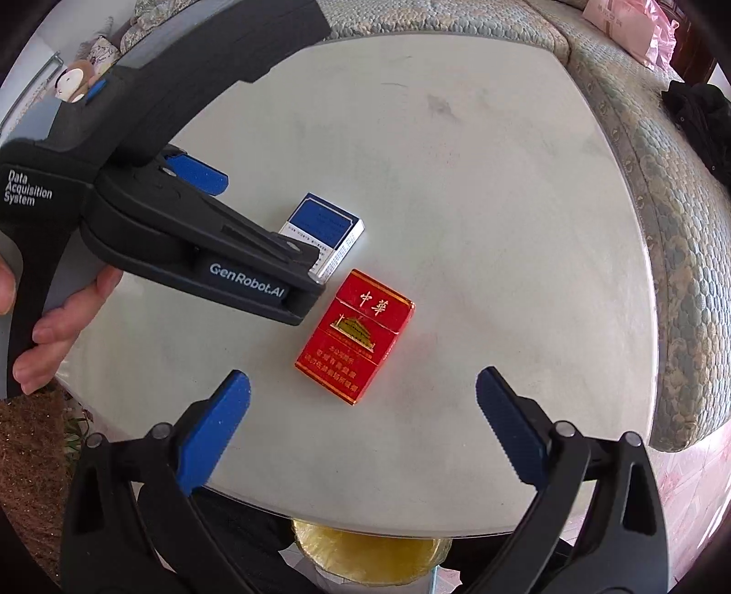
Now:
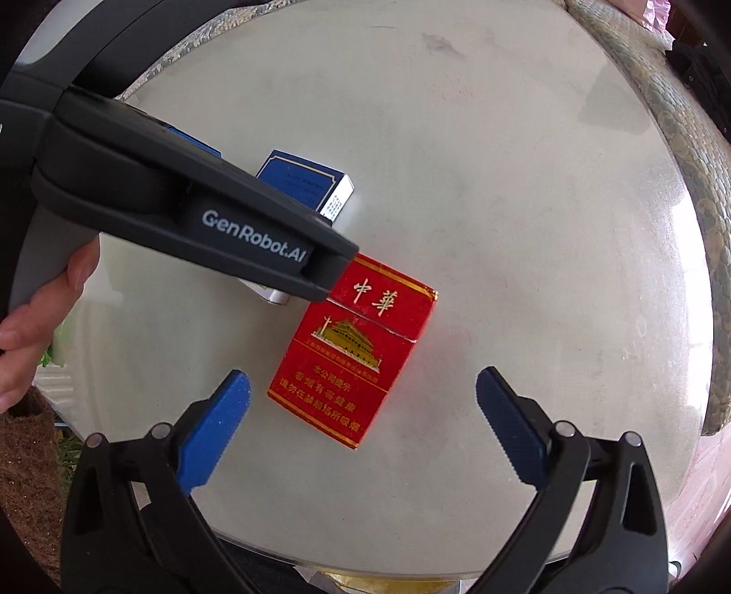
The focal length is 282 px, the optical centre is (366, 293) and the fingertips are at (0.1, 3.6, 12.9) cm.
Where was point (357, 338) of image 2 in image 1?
[360, 329]
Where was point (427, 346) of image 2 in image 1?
[406, 339]
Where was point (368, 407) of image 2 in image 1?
[364, 375]
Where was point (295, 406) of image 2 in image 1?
[314, 373]
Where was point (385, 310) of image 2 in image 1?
[380, 312]
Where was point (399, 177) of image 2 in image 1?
[397, 222]
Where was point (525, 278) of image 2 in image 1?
[481, 299]
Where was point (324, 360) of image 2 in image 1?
[337, 342]
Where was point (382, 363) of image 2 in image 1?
[375, 346]
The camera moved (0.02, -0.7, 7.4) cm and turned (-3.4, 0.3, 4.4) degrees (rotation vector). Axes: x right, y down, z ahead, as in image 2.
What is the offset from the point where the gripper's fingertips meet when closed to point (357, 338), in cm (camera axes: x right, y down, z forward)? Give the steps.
Match in image 1: (360, 329)
Lens distortion: small
With the camera's turn undone = (360, 329) rotated by (3.4, -0.3, -4.4) degrees = (361, 313)
Shift in y = 313 − 338 = -25 px
Pixels from centre = 313 − 293 = 20 px
Depth = (focal length × move down − pixels from centre × move ahead) / shift = (282 × (-0.7) − 20 × 7.4) / (-25) = (-197.4 − 148) / (-25) = -345.4 / (-25) = 13.8 cm
Right of the camera = (x − centre x) × depth / focal length = (357 − 366) × 13.8 / 282 = -0.4 cm
Down from the camera = (y − centre y) × depth / focal length = (338 − 293) × 13.8 / 282 = 2.2 cm
Offset = (right, down, depth) − fingertips = (-0.4, 2.2, 13.8) − (0.1, 3.6, 12.9) = (-0.5, -1.4, 0.9) cm
Between the fingers? maybe
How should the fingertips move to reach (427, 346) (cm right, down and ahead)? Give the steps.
Match in image 1: (406, 339)
Lens distortion: small
With the camera's turn undone = (406, 339) rotated by (3.4, -0.3, -4.4) degrees = (407, 319)
Shift in y = 319 − 346 = -27 px
Pixels from centre = 319 − 293 = 26 px
Depth = (focal length × move down − pixels from centre × move ahead) / shift = (282 × (-0.7) − 26 × 7.4) / (-27) = (-197.4 − 192.4) / (-27) = -389.8 / (-27) = 14.4 cm
Right of the camera = (x − centre x) × depth / focal length = (427 − 366) × 14.4 / 282 = 3.1 cm
Down from the camera = (y − centre y) × depth / focal length = (346 − 293) × 14.4 / 282 = 2.7 cm
Offset = (right, down, depth) − fingertips = (3.1, 2.7, 14.4) − (0.1, 3.6, 12.9) = (3.0, -0.9, 1.5) cm
Between the fingers? no
